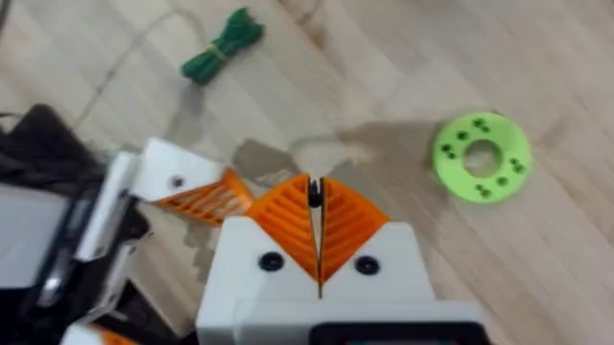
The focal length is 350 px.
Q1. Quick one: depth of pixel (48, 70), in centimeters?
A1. Roughly 42.1 centimeters from the viewpoint.

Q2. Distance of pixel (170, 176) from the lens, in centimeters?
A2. 22.6 centimeters from the camera.

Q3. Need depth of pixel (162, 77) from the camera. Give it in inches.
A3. Roughly 15.8 inches from the viewpoint.

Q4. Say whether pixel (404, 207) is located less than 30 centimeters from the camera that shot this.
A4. no

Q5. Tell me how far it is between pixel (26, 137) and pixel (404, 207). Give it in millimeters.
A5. Roughly 454 millimeters.

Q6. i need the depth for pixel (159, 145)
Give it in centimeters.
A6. About 22.7 centimeters from the camera.

